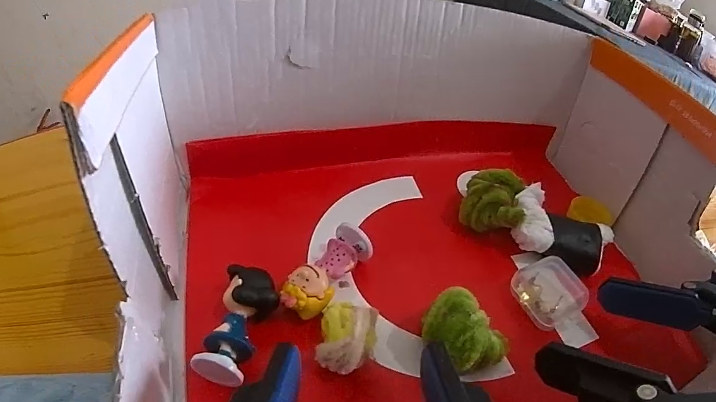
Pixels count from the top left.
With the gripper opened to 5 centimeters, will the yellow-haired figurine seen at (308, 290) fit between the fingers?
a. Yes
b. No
a
